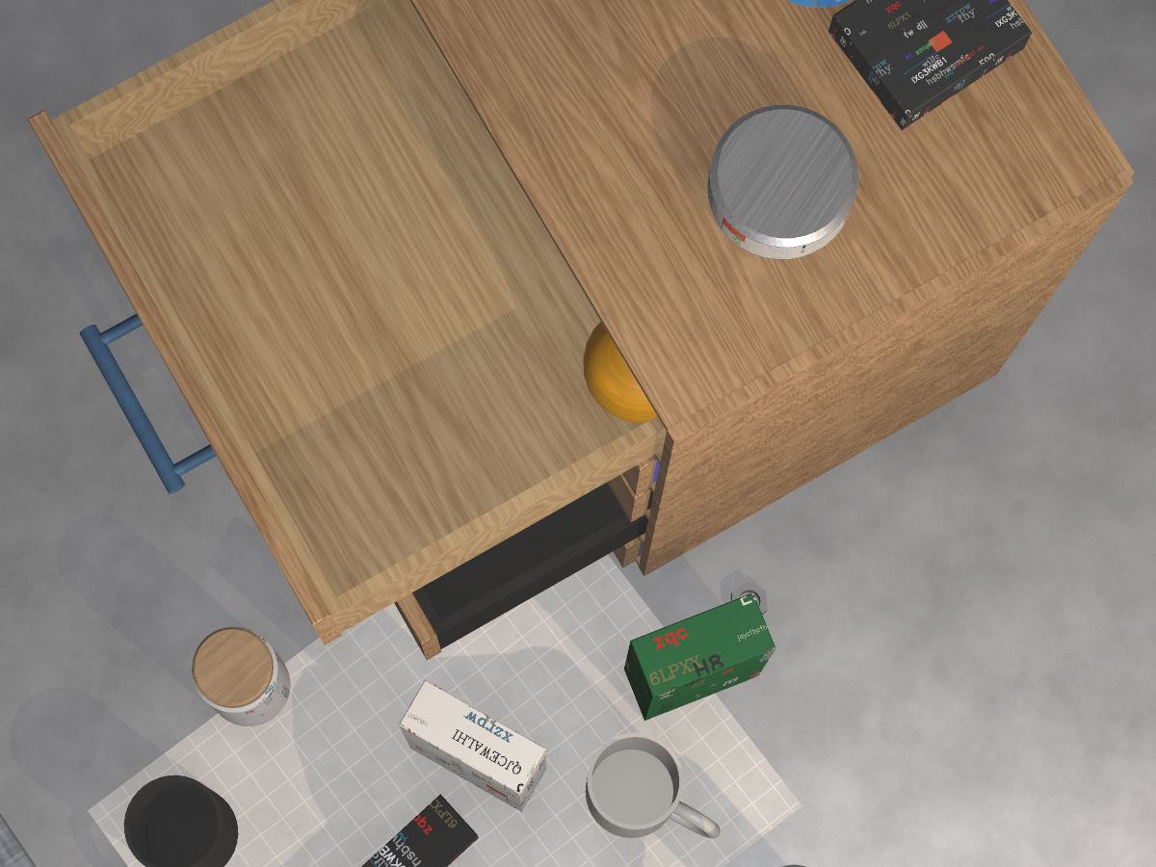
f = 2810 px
Depth comparison of the can at [782, 181] and the spot at pixel [215, 465]: the farther is the spot at pixel [215, 465].
The depth of the spot at pixel [652, 496] is 186 cm.
A straight line from the mug at [640, 788] to the can at [782, 181] would be 62 cm long.
